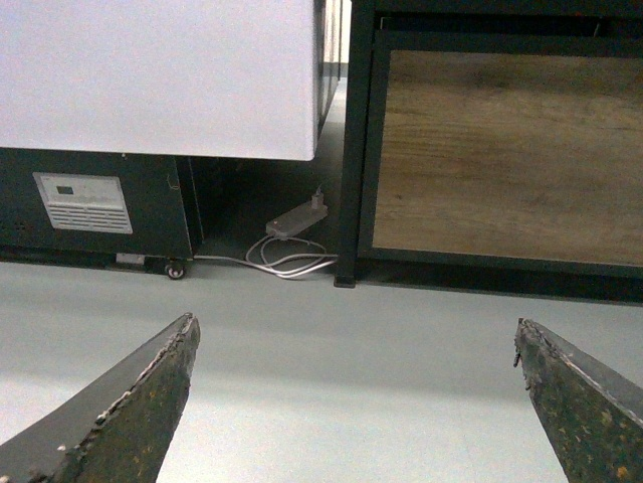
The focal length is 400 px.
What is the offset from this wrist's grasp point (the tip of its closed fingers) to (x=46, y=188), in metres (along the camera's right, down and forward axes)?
(-0.630, -0.151, 0.798)

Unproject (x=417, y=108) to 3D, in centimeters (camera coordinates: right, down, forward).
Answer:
(18.4, -26.1, 75.9)

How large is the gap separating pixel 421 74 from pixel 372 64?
93 millimetres

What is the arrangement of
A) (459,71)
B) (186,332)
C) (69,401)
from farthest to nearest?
(459,71), (186,332), (69,401)

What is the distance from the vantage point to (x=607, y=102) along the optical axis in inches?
28.49

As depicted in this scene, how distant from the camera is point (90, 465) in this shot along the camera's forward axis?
0.200 feet

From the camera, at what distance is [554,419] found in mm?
85

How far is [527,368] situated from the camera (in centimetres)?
9.4

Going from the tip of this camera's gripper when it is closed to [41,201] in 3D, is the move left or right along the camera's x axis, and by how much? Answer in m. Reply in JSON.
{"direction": "left", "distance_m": 0.653}

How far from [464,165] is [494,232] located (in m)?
0.18

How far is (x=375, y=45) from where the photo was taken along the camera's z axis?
27.85 inches

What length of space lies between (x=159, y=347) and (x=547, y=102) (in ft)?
2.77

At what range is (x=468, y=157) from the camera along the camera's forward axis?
802 millimetres

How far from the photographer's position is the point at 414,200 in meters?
0.86

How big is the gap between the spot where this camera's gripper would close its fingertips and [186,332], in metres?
0.04

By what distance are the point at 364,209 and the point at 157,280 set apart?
0.55 meters

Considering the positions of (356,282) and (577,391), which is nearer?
(577,391)

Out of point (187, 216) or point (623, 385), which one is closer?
point (623, 385)

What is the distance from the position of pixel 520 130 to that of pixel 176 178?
0.71 meters

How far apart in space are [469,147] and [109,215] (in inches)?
31.76

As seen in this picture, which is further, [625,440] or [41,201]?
[41,201]

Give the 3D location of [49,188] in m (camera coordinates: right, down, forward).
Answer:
(-0.614, -0.129, 0.899)

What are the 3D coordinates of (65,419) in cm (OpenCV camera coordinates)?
(-4.1, 2.8, 6.4)

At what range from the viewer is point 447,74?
727mm

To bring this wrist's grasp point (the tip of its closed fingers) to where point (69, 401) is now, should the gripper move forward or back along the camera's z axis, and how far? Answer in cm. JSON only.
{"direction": "back", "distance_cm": 3.4}

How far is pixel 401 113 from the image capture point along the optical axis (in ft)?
2.53

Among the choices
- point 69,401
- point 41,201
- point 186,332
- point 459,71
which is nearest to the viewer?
point 69,401
